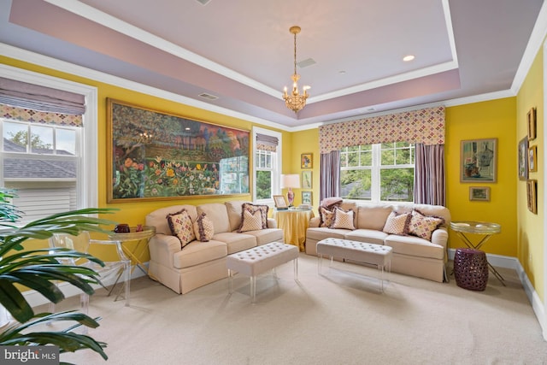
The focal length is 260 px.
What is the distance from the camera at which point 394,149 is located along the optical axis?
510 centimetres

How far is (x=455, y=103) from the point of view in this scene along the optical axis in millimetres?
4359

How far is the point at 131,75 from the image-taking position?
3.33 metres

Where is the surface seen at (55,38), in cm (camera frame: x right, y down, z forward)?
(-206, -136, 244)

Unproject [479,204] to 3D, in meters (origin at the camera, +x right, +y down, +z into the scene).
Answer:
(3.34, 0.36, 4.19)

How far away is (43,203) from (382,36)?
4.40 meters

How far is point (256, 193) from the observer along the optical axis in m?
5.70

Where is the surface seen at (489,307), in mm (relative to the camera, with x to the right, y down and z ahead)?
(2334, 1349, 2795)

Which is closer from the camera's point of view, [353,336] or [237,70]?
[353,336]

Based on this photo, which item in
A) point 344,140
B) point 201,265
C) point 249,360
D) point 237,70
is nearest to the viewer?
point 249,360

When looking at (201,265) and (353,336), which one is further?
(201,265)

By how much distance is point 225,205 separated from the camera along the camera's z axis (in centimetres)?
460

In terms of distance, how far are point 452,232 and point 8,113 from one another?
6254mm

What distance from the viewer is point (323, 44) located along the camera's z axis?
3.23m

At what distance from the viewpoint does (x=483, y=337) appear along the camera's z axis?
7.47 feet

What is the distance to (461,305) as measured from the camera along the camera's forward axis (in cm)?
285

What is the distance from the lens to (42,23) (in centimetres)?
235

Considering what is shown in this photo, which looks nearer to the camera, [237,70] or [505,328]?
[505,328]

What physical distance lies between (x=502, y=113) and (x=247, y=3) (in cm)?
412

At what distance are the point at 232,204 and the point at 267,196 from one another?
1530 mm

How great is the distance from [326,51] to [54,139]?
3.52m

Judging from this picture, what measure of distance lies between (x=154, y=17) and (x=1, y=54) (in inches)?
61.3

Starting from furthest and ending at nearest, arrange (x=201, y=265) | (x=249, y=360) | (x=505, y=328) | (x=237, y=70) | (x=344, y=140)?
(x=344, y=140)
(x=237, y=70)
(x=201, y=265)
(x=505, y=328)
(x=249, y=360)
